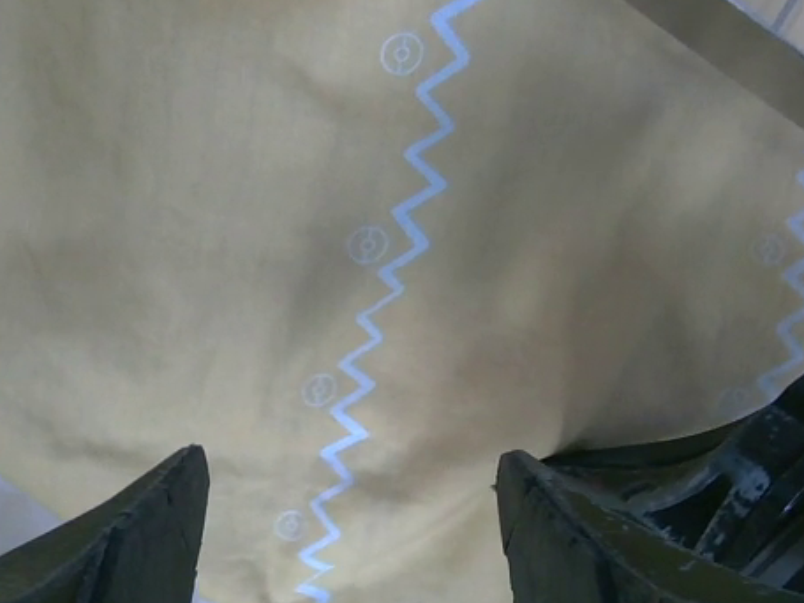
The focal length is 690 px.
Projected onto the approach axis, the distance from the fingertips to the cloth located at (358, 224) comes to 0.09 meters.
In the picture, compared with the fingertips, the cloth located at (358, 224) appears higher.
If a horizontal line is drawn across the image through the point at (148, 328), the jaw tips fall below it.
